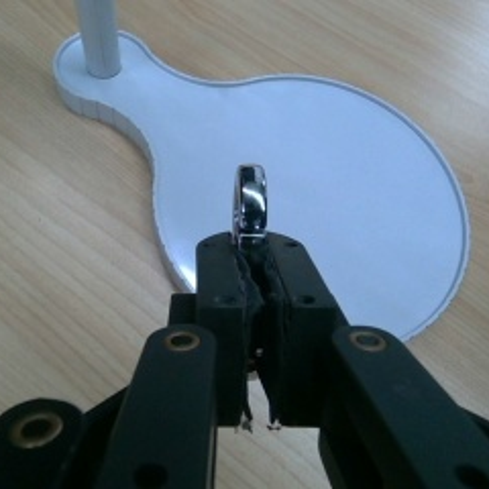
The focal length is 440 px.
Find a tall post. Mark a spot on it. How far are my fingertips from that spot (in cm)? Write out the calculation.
Where the fingertips would meet: at (244, 270), depth: about 11.2 cm
Tall post: at (100, 62), depth: about 24.6 cm
Forward = object depth - fingertip depth = 24.6 - 11.2 = 13.4 cm
Right of the fingertips: about -6.9 cm
Down from the fingertips: about -10.8 cm
Straight-line distance = sqrt(forward^2 + right^2 + down^2) = sqrt(13.4^2 + (-6.9)^2 + (-10.8)^2) = 18.5 cm
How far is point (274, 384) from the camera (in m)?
0.082
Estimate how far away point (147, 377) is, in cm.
6.3
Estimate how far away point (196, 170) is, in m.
0.236
